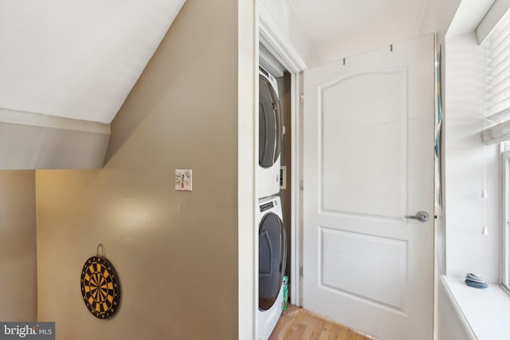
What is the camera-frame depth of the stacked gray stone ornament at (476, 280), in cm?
108.5
